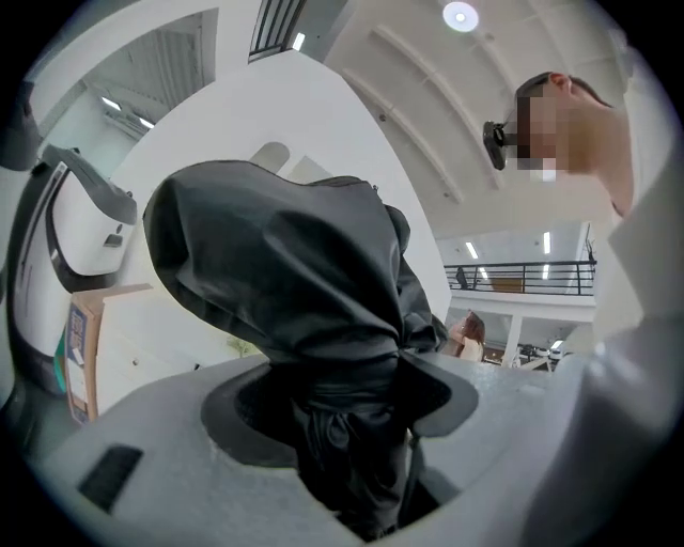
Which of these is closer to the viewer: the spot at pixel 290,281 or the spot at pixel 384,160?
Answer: the spot at pixel 290,281
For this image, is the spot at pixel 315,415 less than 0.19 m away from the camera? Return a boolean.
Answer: true
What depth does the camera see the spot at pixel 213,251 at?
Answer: ~0.06 m
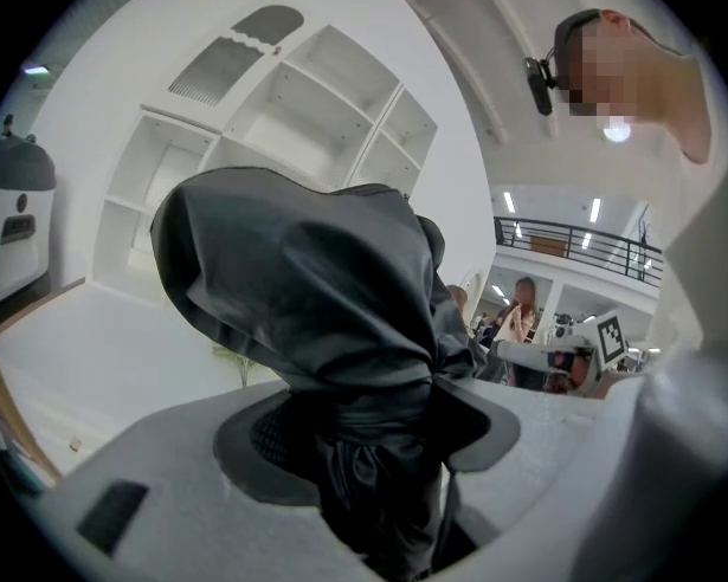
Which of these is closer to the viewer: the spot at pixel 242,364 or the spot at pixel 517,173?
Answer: the spot at pixel 242,364
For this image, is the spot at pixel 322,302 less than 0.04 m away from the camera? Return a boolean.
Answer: false
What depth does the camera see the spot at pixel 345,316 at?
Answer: ~0.07 m
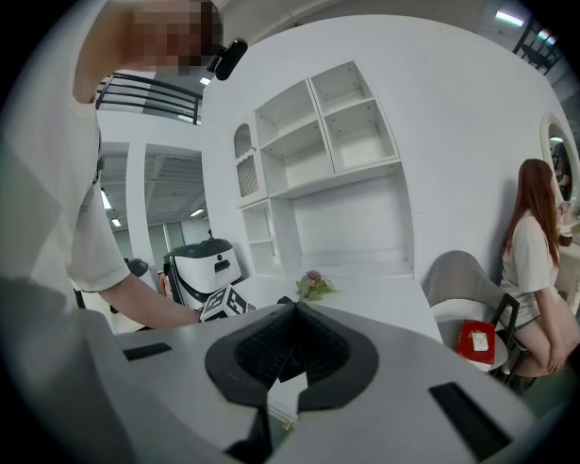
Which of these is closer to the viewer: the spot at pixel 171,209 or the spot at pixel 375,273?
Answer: the spot at pixel 375,273
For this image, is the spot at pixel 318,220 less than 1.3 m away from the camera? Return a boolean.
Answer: true
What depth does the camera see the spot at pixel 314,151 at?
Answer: ~0.87 m
